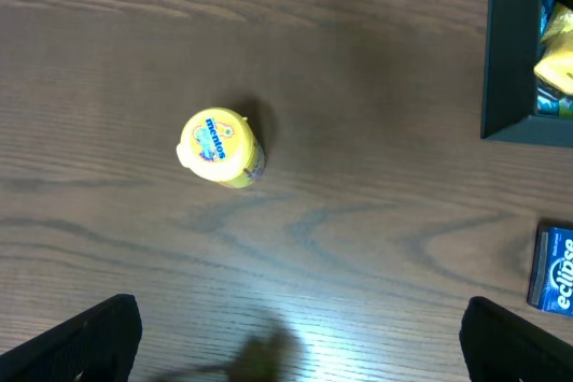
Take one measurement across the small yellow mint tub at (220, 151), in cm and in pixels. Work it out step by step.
Physical size ≈ 5.4 cm
Opposite edges: (212, 180), (236, 113)
Apparent size = √((236 − 212)² + (180 − 113)²) = 71 px
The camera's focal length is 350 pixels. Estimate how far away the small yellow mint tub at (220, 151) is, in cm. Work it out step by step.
Distance = focal length × physical size / apparent size = 350 × 5.4 / 71 = 26.6 cm
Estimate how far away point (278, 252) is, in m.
0.344
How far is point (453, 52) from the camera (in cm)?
35.7
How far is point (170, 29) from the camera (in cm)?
37.0
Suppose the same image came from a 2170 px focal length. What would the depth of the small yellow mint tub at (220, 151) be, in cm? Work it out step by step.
Distance = focal length × physical size / apparent size = 2170 × 5.4 / 71 = 165.0 cm
